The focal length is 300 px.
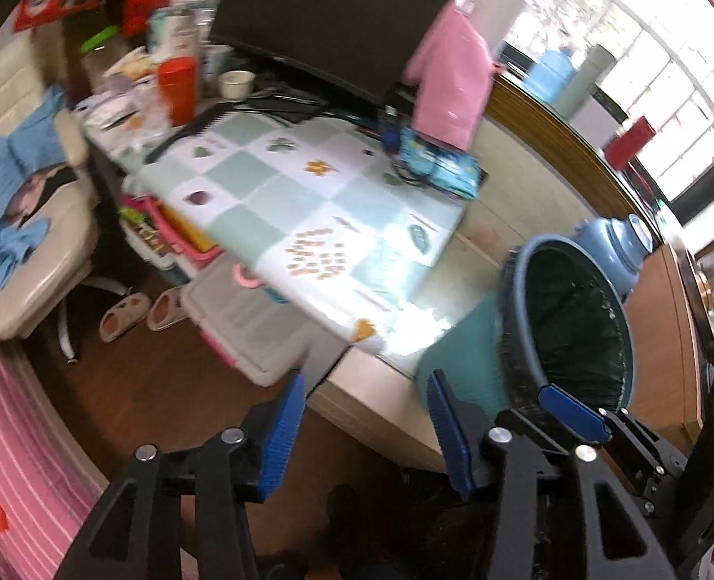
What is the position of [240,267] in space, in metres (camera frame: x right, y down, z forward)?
(-0.230, -0.045, 0.572)

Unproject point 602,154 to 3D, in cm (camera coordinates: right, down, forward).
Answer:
(51.1, -29.2, 43.4)

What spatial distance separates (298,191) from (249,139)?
17.0 cm

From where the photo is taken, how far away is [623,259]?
354mm

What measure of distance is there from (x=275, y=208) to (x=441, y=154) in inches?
12.79

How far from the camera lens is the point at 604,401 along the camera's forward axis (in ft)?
0.973

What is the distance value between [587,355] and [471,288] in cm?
33.0

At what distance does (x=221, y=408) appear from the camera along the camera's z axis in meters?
0.900

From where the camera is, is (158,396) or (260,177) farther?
(158,396)

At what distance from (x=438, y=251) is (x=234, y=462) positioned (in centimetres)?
46.0

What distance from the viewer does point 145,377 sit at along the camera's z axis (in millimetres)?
857

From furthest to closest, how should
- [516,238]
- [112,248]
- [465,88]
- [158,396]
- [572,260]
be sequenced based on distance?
[112,248] → [158,396] → [516,238] → [465,88] → [572,260]

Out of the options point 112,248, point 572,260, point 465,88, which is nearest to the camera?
point 572,260

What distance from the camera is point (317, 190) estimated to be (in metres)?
0.477

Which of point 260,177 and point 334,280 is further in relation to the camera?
point 260,177

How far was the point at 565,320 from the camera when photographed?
405 millimetres

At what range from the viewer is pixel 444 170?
52.0 centimetres

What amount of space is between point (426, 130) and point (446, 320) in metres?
0.371

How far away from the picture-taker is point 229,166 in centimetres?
45.6

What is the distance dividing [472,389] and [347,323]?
0.176 m

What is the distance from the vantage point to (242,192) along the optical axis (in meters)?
0.436

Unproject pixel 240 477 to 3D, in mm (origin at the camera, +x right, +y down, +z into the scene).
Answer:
(-30, 47, 62)
